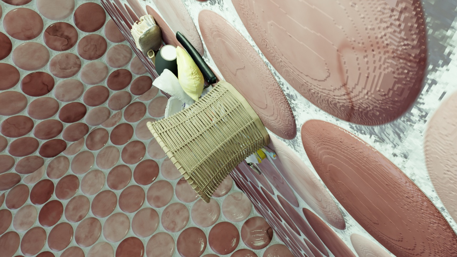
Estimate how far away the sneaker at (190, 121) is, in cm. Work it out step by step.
Opposite edges: (173, 123), (204, 123)
Real size across the line of sight ≈ 13.4 cm
Size in the image = 204 − 173 = 31 px
Focal length ≈ 330 px
Distance from the camera = focal length × real size / size in the image = 330 × 13.4 / 31 = 142.6 cm
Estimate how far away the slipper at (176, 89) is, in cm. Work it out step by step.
Opposite edges: (161, 73), (193, 104)
Real size across the line of sight ≈ 13.8 cm
Size in the image = √((193 − 161)² + (104 − 73)²) = 45 px
Distance from the camera = focal length × real size / size in the image = 330 × 13.8 / 45 = 101.2 cm
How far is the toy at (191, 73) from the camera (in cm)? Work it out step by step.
Opposite edges: (176, 48), (201, 94)
Real size across the line of sight ≈ 14.3 cm
Size in the image = √((201 − 176)² + (94 − 48)²) = 52 px
Distance from the camera = focal length × real size / size in the image = 330 × 14.3 / 52 = 90.8 cm
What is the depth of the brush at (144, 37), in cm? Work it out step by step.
Opposite edges: (141, 16), (158, 50)
Real size across the line of sight ≈ 12.3 cm
Size in the image = √((158 − 141)² + (50 − 16)²) = 38 px
Distance from the camera = focal length × real size / size in the image = 330 × 12.3 / 38 = 106.8 cm
